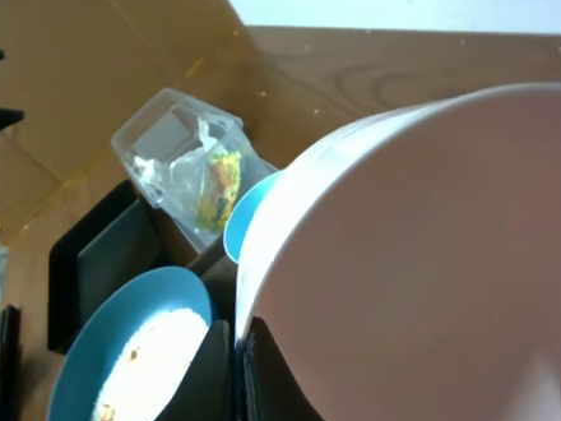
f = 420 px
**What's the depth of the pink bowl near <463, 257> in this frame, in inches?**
5.8 in

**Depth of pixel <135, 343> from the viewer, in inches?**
17.4 in

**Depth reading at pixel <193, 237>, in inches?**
20.3 in

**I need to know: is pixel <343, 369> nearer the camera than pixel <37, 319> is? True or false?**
true

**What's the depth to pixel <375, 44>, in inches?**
24.0 in

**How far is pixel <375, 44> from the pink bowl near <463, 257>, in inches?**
20.9 in

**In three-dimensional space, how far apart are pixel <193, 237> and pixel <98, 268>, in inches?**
8.2 in

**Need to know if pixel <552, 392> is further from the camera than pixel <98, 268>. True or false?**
false

